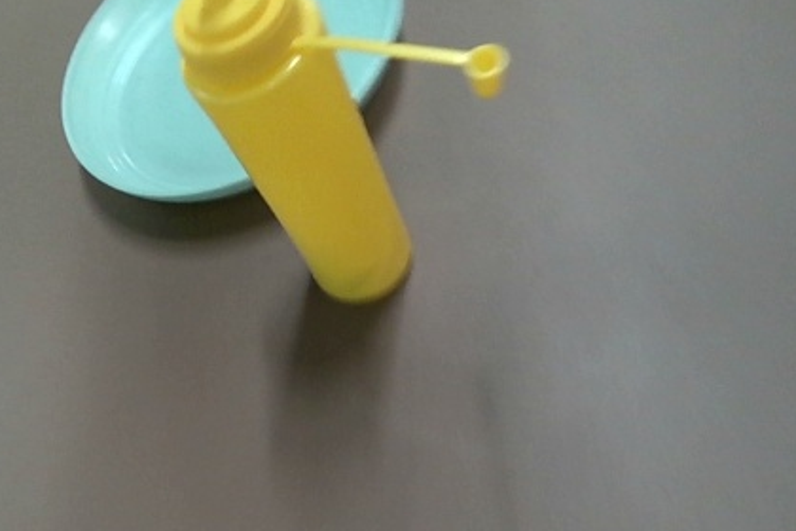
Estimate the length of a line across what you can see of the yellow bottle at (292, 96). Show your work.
Real size ≈ 4.1 cm
Endpoints: (218, 126), (341, 77)
Size in pixels = sqrt((341 - 218)^2 + (126 - 77)^2) = 132 px
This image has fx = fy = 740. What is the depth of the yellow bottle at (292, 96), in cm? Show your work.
Depth = focal length * real size / size in pixels = 740 * 4.1 / 132 = 23.0 cm
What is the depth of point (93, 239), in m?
0.405
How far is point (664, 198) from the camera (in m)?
0.303
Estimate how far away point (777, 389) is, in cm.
26.1
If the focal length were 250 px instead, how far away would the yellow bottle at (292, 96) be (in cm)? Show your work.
Depth = focal length * real size / size in pixels = 250 * 4.1 / 132 = 7.8 cm
